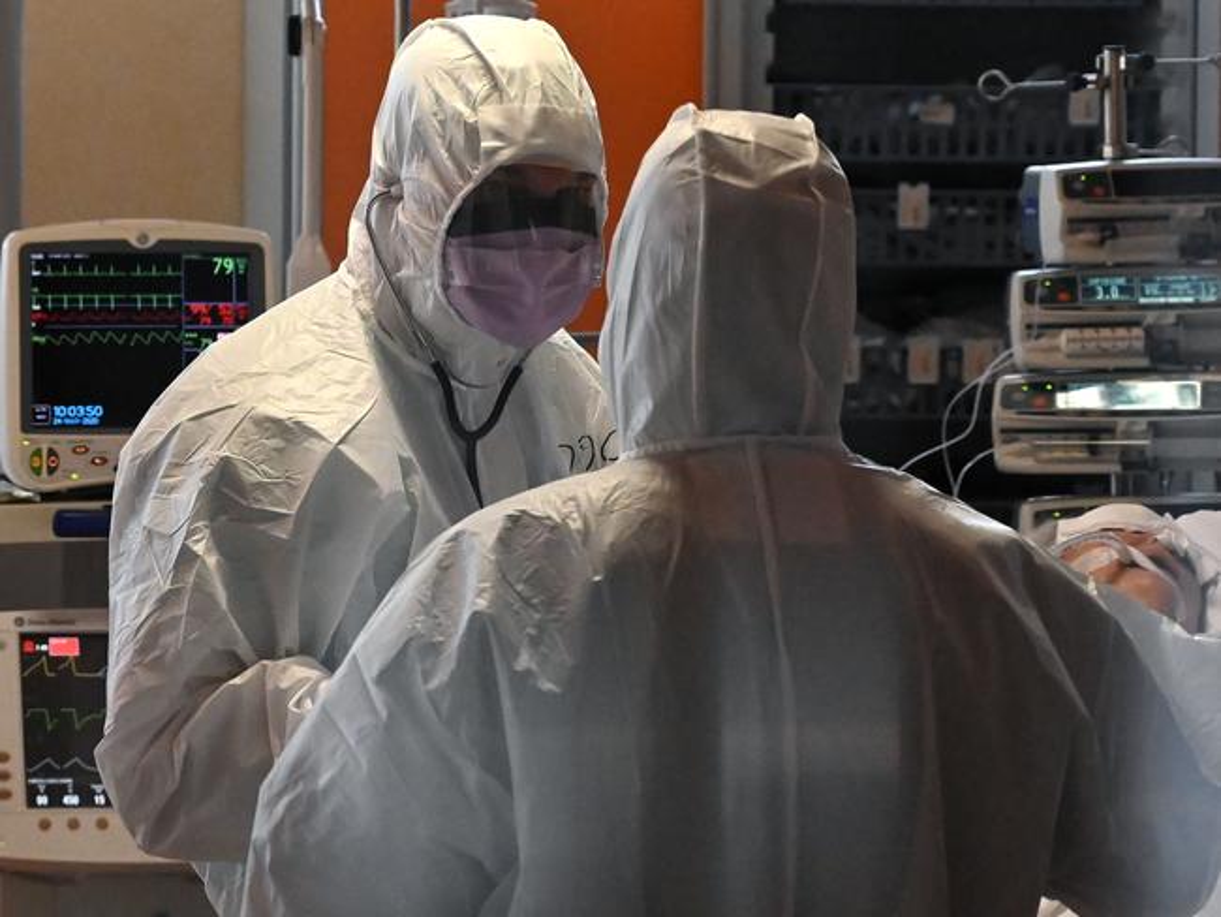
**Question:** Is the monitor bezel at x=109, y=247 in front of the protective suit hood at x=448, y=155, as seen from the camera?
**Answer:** No.

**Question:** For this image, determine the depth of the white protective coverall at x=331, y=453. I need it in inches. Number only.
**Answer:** 99.2

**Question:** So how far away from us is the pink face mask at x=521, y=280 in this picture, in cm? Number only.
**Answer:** 258.1

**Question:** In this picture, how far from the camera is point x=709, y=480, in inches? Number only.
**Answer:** 81.8

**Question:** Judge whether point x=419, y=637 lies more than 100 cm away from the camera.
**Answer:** Yes.

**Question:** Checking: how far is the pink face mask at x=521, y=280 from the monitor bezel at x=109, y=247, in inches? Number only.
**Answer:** 33.1

